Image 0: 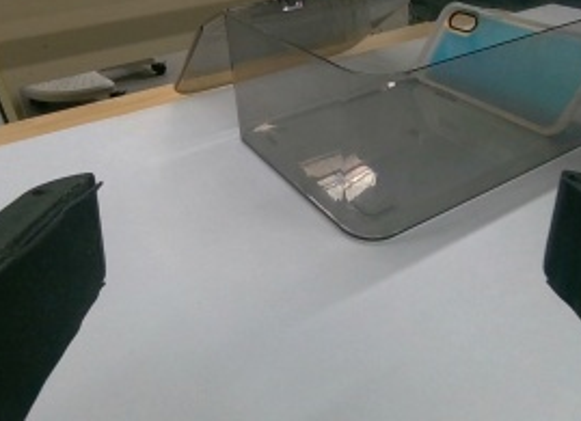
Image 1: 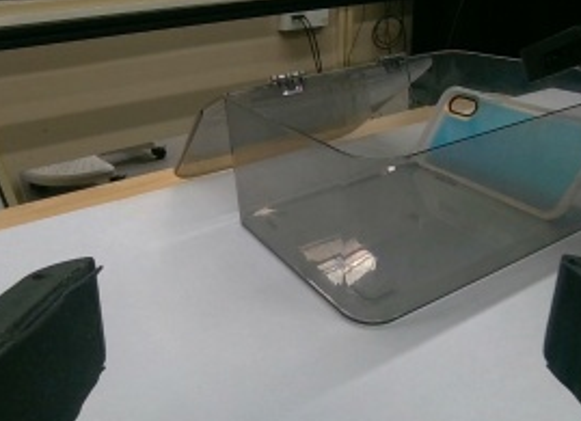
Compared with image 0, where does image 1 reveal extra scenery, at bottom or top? Top
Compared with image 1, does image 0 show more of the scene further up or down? Down
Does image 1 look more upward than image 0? Yes
